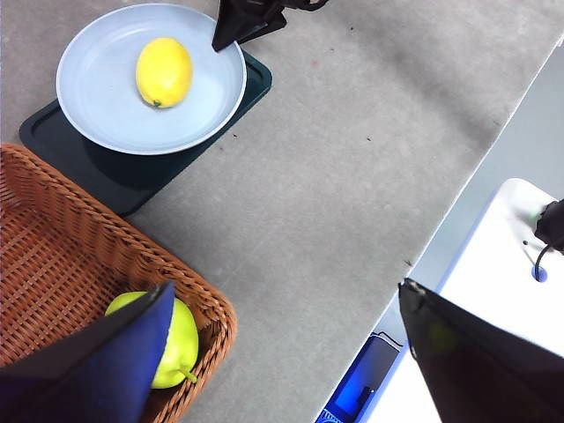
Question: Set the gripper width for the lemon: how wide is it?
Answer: 6.1 cm

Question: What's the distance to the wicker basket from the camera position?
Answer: 38.4 cm

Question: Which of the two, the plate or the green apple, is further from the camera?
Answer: the plate

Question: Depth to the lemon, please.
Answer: 43.1 cm

